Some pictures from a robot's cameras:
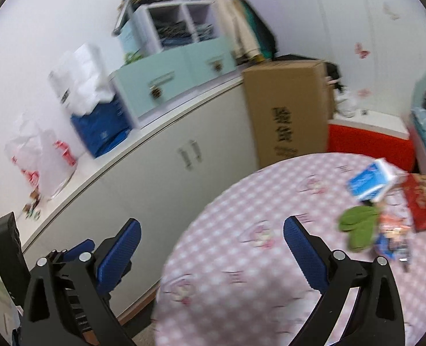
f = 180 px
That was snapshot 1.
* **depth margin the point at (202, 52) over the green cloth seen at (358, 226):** 62.0cm
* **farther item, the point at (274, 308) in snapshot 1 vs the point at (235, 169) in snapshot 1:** The point at (235, 169) in snapshot 1
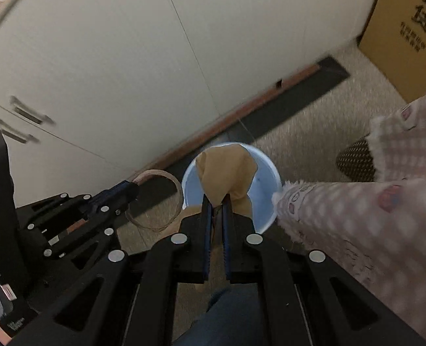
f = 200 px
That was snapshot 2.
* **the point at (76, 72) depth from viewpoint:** 27.5cm
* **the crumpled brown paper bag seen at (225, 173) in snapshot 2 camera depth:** 12.4cm
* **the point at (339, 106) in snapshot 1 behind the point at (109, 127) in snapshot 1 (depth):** 34.2cm
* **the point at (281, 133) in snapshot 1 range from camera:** 98.8cm
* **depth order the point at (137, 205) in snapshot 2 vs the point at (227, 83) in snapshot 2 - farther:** The point at (137, 205) in snapshot 2
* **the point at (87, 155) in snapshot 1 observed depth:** 77.0cm
